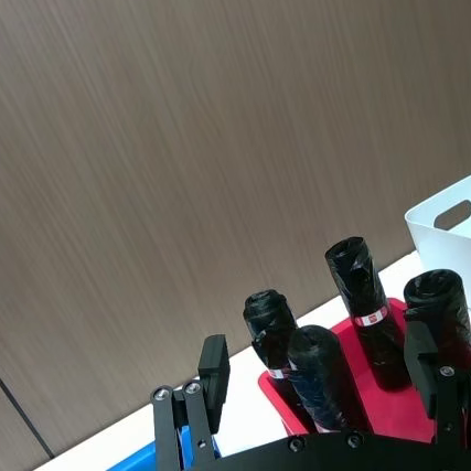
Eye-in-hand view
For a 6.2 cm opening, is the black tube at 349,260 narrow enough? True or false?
true

